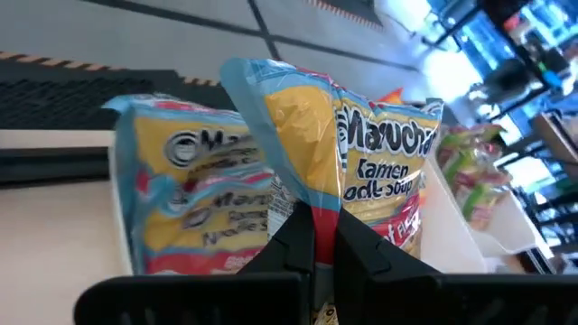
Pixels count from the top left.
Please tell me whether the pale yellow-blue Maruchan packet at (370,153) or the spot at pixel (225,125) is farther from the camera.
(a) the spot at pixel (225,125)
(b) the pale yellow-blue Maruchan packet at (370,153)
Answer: (a) the spot at pixel (225,125)
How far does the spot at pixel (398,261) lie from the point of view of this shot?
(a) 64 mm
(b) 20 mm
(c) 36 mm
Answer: (a) 64 mm
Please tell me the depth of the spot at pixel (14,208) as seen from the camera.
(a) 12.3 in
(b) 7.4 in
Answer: (b) 7.4 in
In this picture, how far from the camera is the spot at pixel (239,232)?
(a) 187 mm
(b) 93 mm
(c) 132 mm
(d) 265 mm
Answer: (a) 187 mm
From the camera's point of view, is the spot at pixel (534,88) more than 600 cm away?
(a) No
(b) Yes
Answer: (a) No
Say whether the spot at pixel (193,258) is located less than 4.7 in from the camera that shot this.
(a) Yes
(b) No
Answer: (b) No
